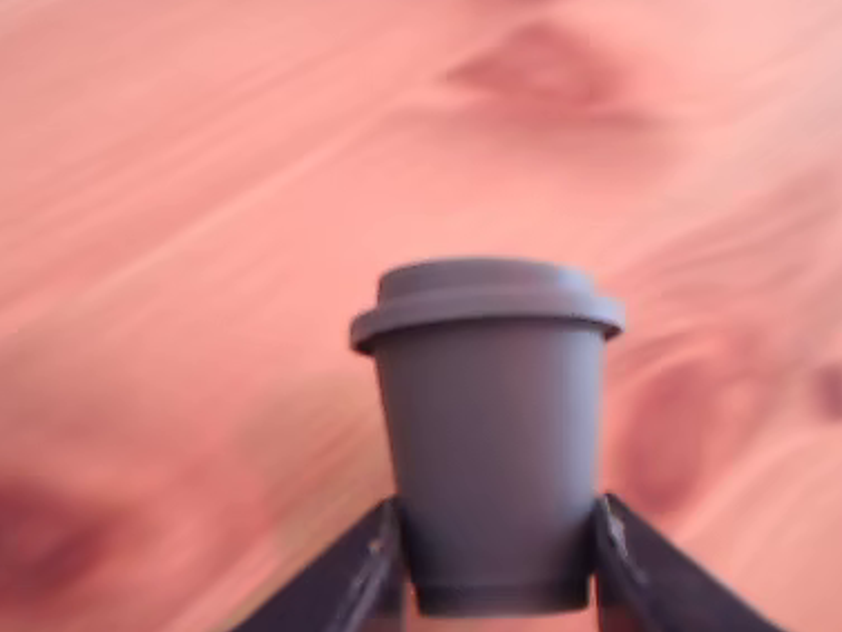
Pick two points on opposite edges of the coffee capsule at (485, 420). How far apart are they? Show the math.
Real size ≈ 4.1 cm
Endpoints: (485, 257), (485, 615)
Size in the image = 615 - 257 = 358 px
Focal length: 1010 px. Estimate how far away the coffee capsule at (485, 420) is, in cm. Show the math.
Depth = focal length * real size / size in the image = 1010 * 4.1 / 358 = 11.6 cm
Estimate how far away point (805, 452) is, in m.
0.189
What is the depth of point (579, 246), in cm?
19.0
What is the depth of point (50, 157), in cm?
15.7
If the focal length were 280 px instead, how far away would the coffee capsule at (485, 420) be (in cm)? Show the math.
Depth = focal length * real size / size in the image = 280 * 4.1 / 358 = 3.2 cm
